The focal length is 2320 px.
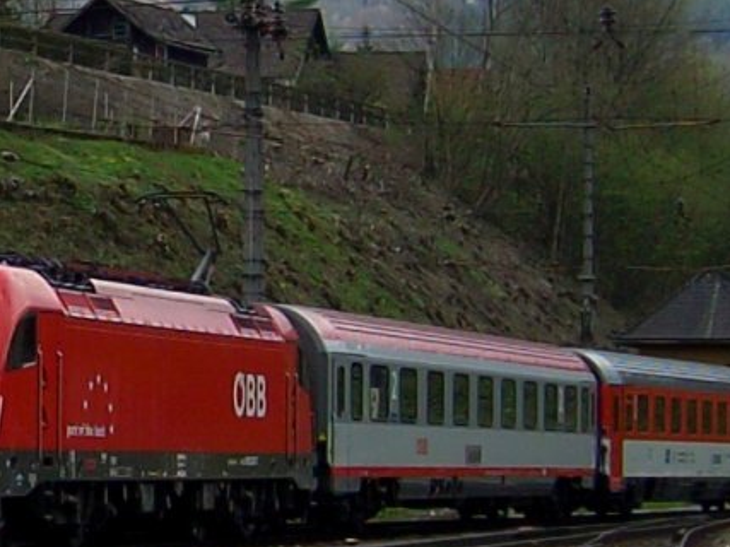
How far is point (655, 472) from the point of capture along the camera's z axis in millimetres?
47318

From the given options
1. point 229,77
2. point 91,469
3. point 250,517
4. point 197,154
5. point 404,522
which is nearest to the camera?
point 91,469

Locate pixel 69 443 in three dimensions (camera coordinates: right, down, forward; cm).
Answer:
(-320, 185, 2504)

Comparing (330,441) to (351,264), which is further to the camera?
(351,264)

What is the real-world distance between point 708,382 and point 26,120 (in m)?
20.0

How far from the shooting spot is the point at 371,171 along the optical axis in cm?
7516

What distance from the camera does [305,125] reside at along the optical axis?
251 ft

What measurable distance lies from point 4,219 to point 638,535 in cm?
1629

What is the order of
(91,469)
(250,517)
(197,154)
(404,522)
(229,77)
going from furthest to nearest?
(229,77)
(197,154)
(404,522)
(250,517)
(91,469)

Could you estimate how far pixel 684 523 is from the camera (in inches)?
1801

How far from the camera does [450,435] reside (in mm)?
36870

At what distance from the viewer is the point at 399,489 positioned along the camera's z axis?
35.6 metres

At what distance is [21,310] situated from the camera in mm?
24125

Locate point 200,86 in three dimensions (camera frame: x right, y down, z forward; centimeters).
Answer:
(-529, -604, 7449)

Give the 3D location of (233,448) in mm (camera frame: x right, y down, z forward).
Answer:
(-1662, 2210, 29316)

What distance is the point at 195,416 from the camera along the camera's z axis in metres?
28.1

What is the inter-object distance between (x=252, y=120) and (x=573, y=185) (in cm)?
4776

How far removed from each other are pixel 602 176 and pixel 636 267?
3.20m

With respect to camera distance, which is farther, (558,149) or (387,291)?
(558,149)

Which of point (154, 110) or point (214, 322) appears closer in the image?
point (214, 322)

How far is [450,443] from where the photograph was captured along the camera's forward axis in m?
36.9

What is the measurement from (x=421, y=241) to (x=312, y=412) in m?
40.5

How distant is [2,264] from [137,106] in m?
44.3
